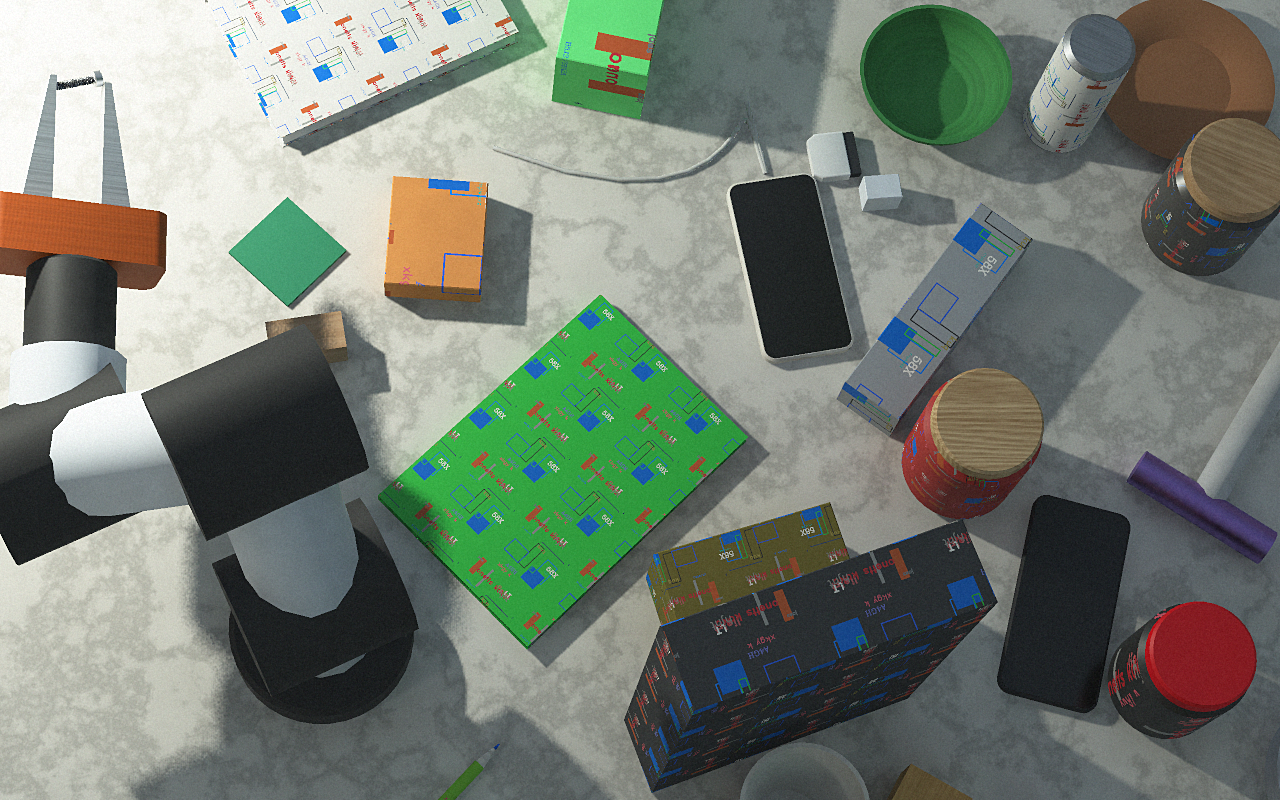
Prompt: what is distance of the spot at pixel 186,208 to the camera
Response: It's 1.76 m away.

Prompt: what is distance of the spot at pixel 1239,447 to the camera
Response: It's 1.74 m away.

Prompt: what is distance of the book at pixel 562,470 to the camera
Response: It's 1.71 m away.

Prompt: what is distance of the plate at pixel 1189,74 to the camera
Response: It's 1.85 m away.

